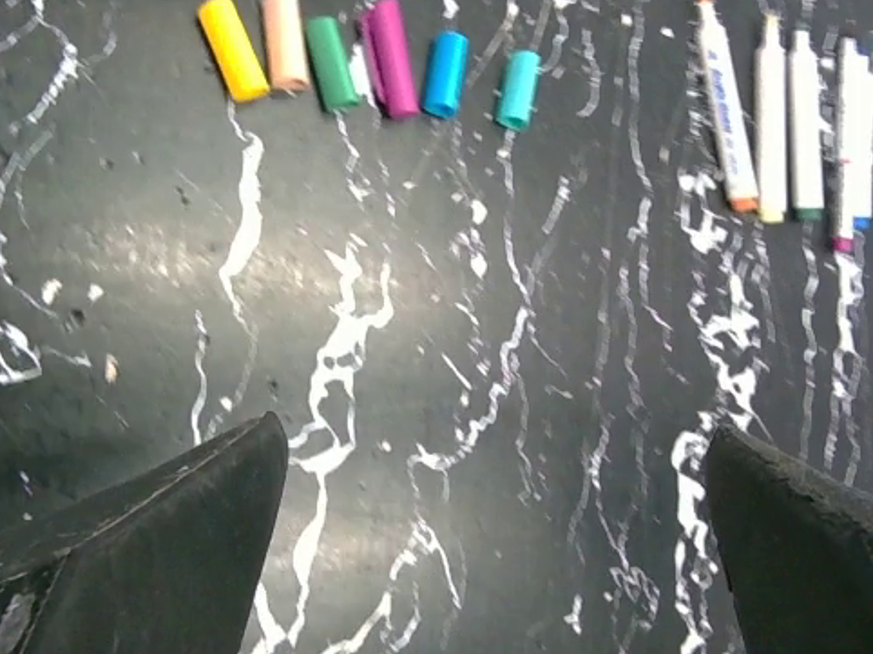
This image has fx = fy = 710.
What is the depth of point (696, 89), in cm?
36.1
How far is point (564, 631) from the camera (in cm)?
31.7
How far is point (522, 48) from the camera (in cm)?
30.3
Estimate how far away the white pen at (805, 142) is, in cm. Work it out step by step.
True span: about 10.6 cm
Edge pixels: (803, 31), (808, 219)
Apparent span = sqrt((808 - 803)^2 + (219 - 31)^2) = 188 px
Distance = focal length * true span / apparent span = 710 * 10.6 / 188 = 40.0 cm
